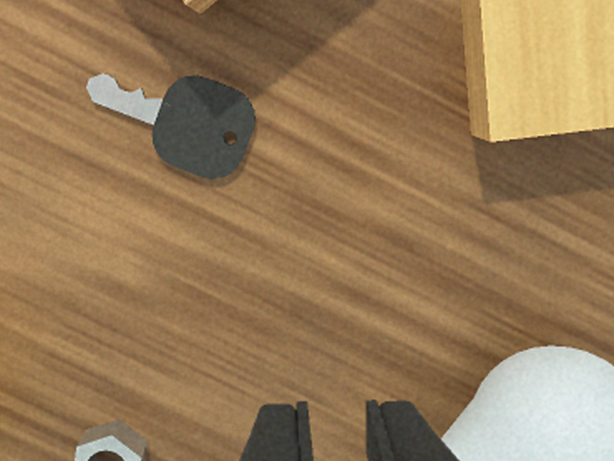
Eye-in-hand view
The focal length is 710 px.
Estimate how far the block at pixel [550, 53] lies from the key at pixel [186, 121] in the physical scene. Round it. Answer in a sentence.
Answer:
It comes to 0.10m.
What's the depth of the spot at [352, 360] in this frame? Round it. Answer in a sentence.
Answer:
That's 0.22m.
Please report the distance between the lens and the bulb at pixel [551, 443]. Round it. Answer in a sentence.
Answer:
The bulb at pixel [551, 443] sits about 0.18m away.
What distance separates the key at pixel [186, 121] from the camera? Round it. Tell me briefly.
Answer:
0.20m.
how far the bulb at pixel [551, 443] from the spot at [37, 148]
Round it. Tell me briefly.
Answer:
approx 0.16m
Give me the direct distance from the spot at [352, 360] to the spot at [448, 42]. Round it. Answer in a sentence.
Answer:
I'd say 0.10m.
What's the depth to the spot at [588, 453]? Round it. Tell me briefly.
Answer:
Around 0.18m.
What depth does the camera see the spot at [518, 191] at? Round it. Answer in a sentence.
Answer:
Its depth is about 0.21m.
